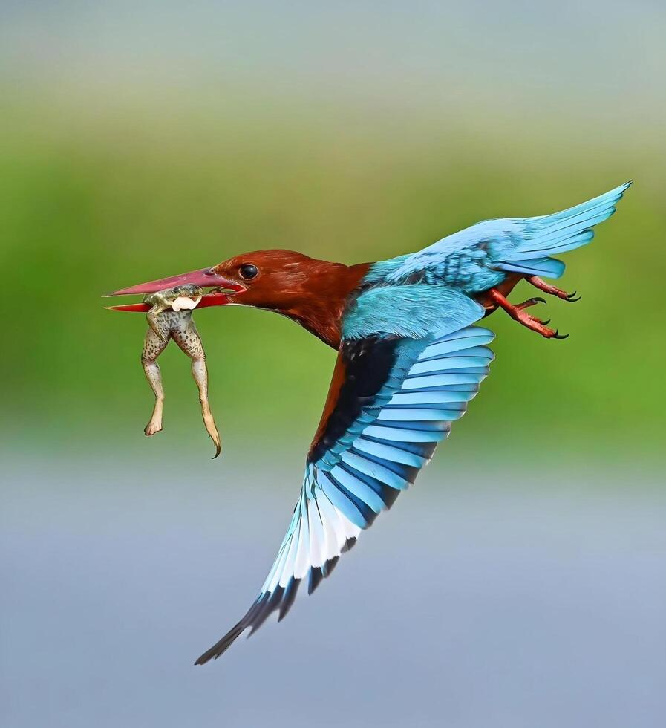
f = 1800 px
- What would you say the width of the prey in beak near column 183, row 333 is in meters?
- 0.027 meters
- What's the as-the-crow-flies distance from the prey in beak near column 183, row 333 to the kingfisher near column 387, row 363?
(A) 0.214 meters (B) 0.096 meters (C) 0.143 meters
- B
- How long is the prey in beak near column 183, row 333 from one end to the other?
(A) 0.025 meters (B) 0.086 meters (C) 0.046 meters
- B
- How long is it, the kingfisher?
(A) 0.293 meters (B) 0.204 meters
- A
